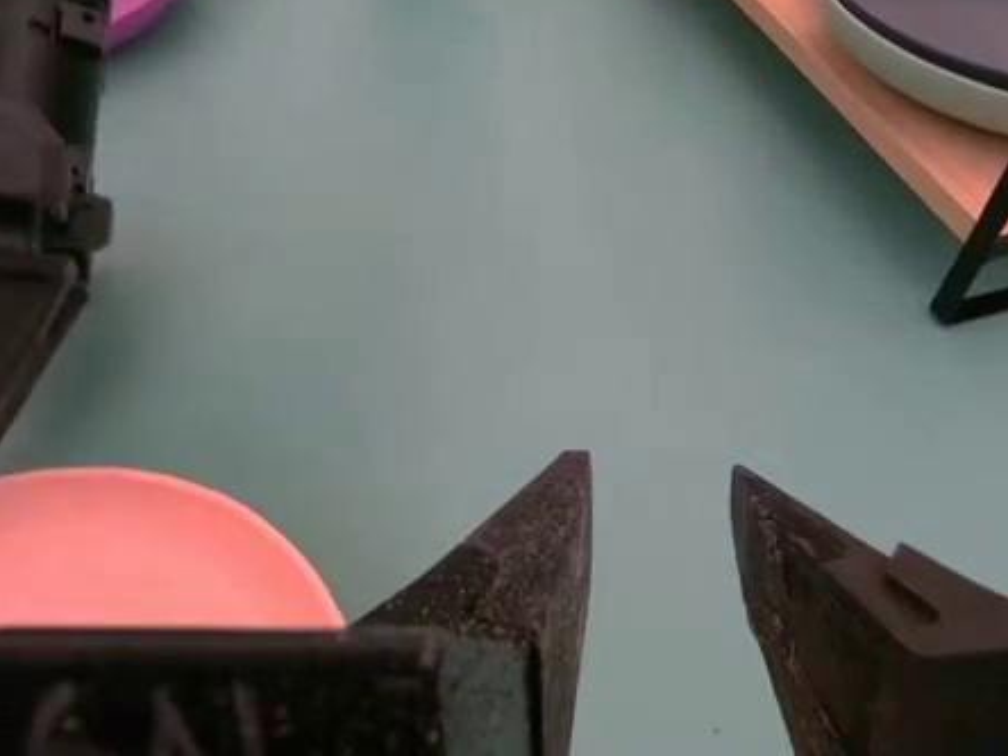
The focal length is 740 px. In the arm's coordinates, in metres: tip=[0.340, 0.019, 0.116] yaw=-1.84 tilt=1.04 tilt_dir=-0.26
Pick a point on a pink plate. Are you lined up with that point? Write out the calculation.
Pink plate: pixel (64, 548)
Going straight down, the gripper lands at: (624, 699)
Error right in the image ≈ -0.163 m
Error up in the image ≈ 0.036 m
Image right, in the arm's axes = (cos(yaw), sin(yaw)) = (cos(-1.84), sin(-1.84)) = (-0.266, -0.964)
Image up, in the arm's axes = (-sin(yaw), cos(yaw)) = (0.964, -0.266)
Move = error right × image right + error up × image up = -0.163 × (-0.266, -0.964) + 0.036 × (0.964, -0.266) = (0.078, 0.148) m
Goal = tip + move = (0.340, 0.019) + (0.078, 0.148) = (0.418, 0.167) m
Length of the move = √(0.078² + 0.148²) = 0.167 m
Lined up (within 0.02 m)? 0.167 ≥ 0.02, so no
